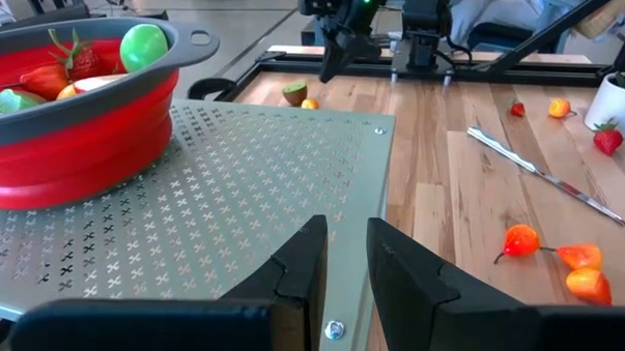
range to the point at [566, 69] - 67 cm.
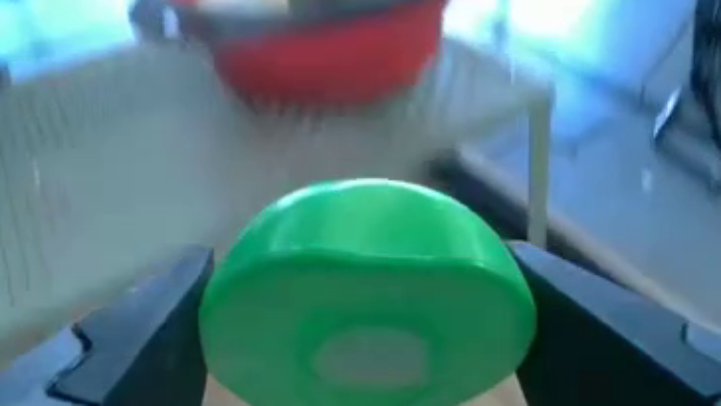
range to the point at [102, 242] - 29 cm.
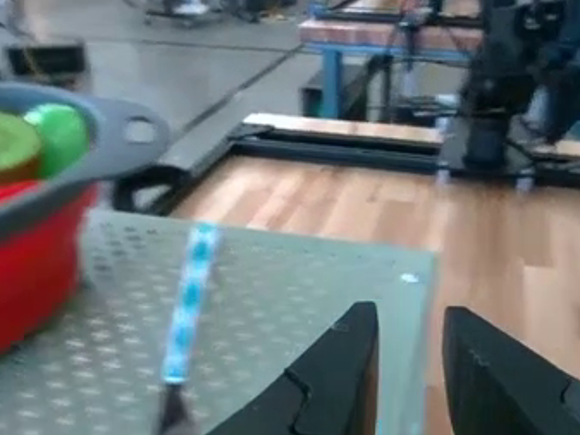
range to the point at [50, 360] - 25 cm.
